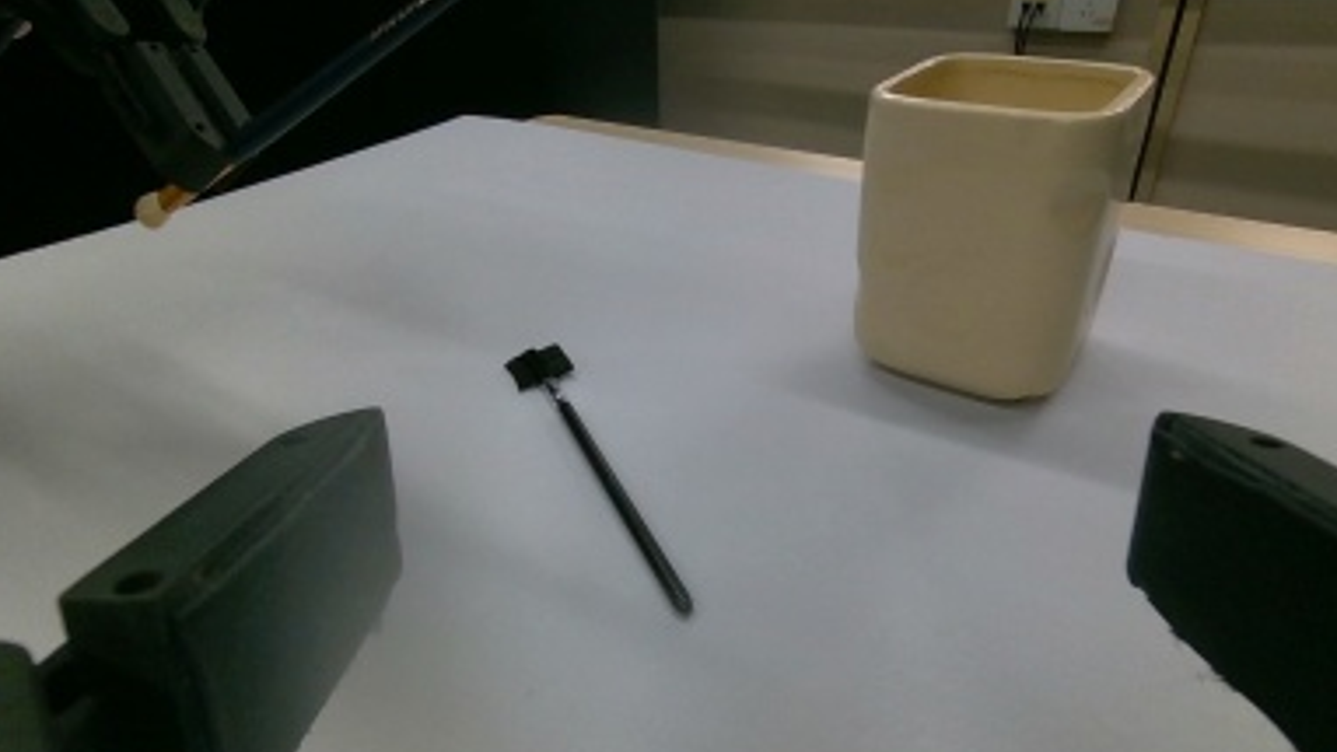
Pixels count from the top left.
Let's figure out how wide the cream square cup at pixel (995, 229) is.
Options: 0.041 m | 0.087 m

0.087 m

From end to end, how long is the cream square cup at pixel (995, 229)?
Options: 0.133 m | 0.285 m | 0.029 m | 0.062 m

0.133 m

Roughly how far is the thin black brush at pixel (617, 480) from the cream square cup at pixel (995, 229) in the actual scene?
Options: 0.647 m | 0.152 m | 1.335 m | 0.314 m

0.152 m

